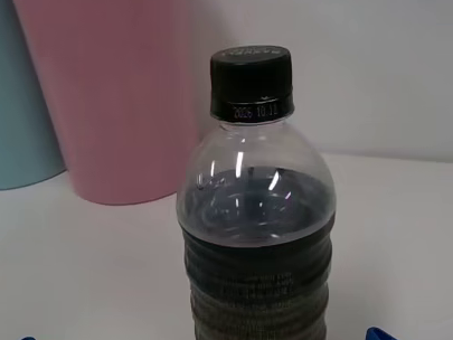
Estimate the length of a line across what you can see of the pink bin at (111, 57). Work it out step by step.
Real size ≈ 13.7 cm
Opposite edges: (42, 88), (188, 68)
Size in the image = √((188 - 42)² + (88 - 68)²) = 147 px
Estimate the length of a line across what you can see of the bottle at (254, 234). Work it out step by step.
Real size ≈ 6.1 cm
Opposite edges: (183, 234), (329, 234)
Size in the image = 329 - 183 = 146 px
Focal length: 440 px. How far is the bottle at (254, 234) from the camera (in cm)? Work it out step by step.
Depth = focal length · real size / size in the image = 440 · 6.1 / 146 = 18.4 cm
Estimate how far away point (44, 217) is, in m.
0.438
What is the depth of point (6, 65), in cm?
43.9
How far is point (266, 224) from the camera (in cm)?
16.8
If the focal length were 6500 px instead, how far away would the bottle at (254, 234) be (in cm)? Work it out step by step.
Depth = focal length · real size / size in the image = 6500 · 6.1 / 146 = 271.6 cm
